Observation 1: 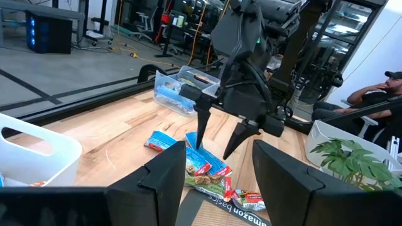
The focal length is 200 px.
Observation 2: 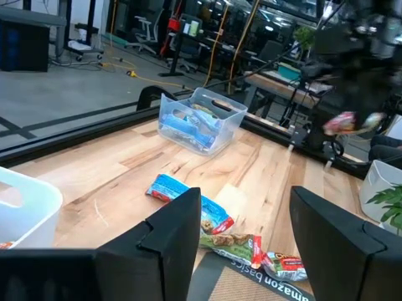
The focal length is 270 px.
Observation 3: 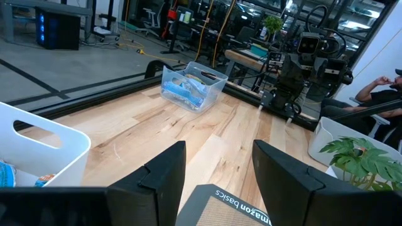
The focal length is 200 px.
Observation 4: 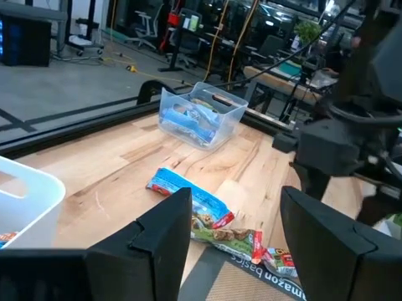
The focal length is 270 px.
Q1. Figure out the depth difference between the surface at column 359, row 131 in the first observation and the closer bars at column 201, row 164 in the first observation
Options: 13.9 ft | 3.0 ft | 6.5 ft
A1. 6.5 ft

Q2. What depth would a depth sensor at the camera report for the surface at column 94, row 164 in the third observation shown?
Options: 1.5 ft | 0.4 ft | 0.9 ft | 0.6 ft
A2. 0.9 ft

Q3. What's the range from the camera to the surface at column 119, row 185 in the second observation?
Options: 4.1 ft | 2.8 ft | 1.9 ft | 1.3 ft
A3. 1.3 ft

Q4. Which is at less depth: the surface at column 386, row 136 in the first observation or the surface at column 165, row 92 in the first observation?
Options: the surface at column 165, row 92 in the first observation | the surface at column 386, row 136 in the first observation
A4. the surface at column 165, row 92 in the first observation

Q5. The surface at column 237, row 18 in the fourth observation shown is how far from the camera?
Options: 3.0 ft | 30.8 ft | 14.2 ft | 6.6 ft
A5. 14.2 ft

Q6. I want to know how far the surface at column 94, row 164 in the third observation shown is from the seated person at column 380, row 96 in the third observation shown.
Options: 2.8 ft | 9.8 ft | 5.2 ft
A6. 9.8 ft

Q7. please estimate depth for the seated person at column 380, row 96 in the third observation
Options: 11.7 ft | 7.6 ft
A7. 7.6 ft

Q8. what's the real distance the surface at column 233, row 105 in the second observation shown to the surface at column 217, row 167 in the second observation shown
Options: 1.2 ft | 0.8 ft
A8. 0.8 ft

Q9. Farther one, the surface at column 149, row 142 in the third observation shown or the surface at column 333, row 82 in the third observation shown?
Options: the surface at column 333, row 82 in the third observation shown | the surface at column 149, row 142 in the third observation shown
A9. the surface at column 333, row 82 in the third observation shown

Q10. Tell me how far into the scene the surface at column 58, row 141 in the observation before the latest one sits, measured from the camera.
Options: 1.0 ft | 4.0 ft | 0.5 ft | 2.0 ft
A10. 1.0 ft

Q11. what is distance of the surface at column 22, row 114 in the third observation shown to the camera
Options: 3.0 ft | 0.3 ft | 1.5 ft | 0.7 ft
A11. 0.7 ft

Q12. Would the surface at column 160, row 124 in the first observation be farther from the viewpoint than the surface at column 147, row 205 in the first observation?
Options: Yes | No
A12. Yes

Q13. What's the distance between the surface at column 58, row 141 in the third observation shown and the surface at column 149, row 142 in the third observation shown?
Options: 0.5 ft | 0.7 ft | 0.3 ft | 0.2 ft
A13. 0.5 ft

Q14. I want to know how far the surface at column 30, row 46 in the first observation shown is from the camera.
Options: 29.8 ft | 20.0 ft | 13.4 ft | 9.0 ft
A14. 9.0 ft

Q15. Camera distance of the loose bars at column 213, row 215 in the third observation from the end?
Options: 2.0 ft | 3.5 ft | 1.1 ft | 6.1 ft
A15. 1.1 ft

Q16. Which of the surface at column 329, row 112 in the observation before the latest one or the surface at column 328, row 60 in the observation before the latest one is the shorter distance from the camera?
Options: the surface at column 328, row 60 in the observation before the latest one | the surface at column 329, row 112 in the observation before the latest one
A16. the surface at column 328, row 60 in the observation before the latest one

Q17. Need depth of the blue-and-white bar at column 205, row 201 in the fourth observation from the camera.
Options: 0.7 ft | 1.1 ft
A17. 1.1 ft

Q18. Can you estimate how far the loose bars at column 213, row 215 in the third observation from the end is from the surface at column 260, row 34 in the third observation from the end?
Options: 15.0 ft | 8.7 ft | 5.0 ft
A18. 15.0 ft

